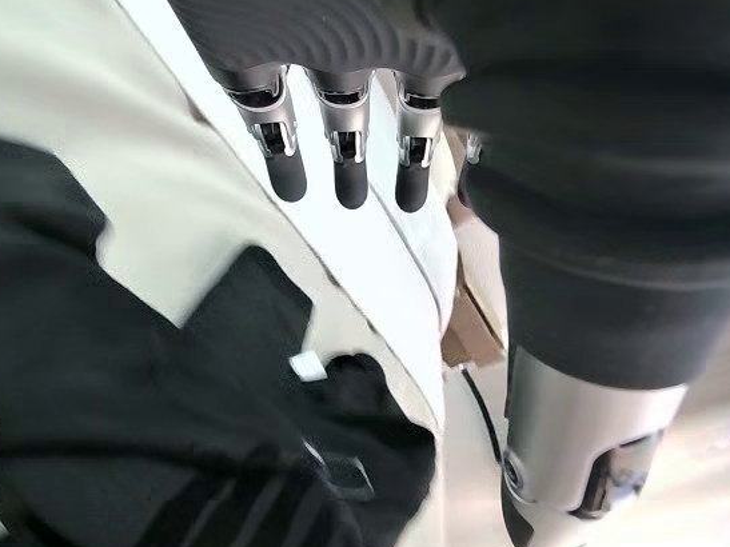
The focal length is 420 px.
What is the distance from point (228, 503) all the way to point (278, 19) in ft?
0.659

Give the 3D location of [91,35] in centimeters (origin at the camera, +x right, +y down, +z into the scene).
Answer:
(-21.8, -19.1, 35.2)

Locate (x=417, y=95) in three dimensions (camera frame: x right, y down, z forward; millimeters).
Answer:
(17, -55, 131)

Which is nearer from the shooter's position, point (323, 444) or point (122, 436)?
point (122, 436)

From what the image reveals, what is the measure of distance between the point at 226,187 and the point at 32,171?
0.175 metres

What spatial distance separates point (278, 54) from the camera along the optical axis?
8.9 cm

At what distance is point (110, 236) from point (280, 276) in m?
0.156

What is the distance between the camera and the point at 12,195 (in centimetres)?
23.5

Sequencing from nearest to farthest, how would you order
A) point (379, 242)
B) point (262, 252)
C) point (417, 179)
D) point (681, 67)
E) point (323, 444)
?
1. point (681, 67)
2. point (417, 179)
3. point (323, 444)
4. point (262, 252)
5. point (379, 242)

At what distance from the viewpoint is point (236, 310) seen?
0.348m

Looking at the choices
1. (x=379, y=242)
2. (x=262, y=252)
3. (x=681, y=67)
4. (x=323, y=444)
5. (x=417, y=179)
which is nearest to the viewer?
(x=681, y=67)

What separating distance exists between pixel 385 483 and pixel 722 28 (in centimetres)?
30.3

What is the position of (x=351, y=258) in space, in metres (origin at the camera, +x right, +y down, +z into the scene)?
(-0.016, -0.021, 0.609)

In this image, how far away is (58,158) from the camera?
0.910 feet

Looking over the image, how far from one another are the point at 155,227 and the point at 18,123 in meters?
0.096

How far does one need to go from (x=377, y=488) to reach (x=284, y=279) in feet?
0.697

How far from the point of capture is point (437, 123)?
0.144 m

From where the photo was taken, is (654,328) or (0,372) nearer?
(654,328)

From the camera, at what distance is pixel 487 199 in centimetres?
6.2

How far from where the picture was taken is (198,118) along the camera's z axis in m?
0.431

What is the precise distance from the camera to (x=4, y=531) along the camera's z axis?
18.0cm

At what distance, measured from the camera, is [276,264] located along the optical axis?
1.360 feet
